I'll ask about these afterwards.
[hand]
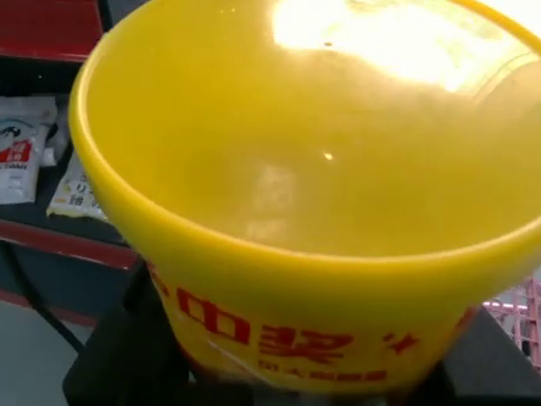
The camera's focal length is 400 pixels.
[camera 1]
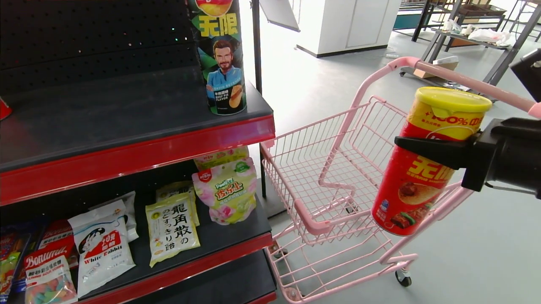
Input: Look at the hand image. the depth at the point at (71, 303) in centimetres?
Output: About 99.8 cm.
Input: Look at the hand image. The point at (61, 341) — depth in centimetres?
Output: About 102.4 cm.
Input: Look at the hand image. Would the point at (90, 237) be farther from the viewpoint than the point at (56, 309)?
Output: Nope.
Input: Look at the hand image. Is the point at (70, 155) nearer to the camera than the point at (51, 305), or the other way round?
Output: The point at (70, 155).
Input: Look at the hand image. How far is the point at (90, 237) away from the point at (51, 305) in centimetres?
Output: About 51.3 cm.
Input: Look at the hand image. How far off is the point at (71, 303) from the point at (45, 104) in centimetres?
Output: About 52.6 cm.
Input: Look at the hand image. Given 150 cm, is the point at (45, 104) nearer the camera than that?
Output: Yep.
